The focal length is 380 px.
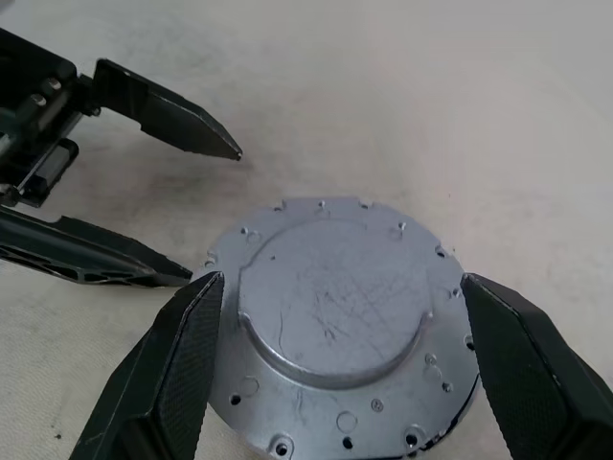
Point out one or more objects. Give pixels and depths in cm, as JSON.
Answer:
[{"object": "lid", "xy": [334, 325], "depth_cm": 10.1}]

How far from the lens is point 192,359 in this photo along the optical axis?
7.6cm

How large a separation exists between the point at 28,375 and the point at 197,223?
8.4cm

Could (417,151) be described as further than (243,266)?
Yes

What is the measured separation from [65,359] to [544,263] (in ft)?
0.644

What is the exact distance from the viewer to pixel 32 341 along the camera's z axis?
5.55 inches

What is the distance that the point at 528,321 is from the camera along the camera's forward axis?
0.247 ft

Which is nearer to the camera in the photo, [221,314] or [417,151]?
[221,314]

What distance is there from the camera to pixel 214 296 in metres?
0.097

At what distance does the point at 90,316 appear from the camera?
5.74 inches

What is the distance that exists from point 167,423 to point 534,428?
0.216 feet

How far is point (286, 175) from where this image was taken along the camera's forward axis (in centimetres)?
19.3

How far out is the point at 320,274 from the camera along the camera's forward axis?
0.361ft

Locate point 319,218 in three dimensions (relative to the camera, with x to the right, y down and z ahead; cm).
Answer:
(0.6, -0.4, 12.5)

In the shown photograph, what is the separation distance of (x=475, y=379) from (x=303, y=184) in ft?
0.391

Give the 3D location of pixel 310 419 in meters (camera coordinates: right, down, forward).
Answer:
(0.002, 0.046, 0.091)

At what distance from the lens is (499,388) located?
80 millimetres
